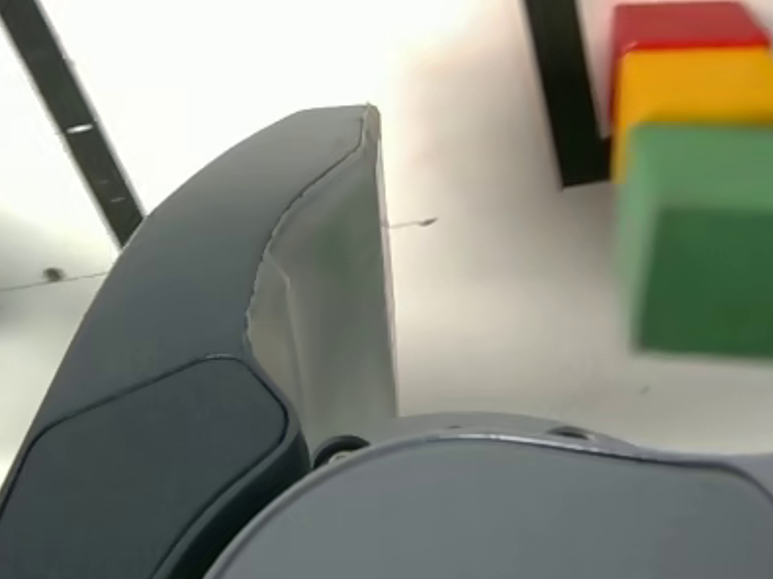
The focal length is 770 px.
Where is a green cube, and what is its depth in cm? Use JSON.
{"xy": [738, 223], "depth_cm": 15.6}
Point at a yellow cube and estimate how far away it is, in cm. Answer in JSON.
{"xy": [725, 85], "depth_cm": 19.5}
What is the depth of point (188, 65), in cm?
28.7
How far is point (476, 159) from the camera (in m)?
0.29
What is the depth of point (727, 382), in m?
0.32
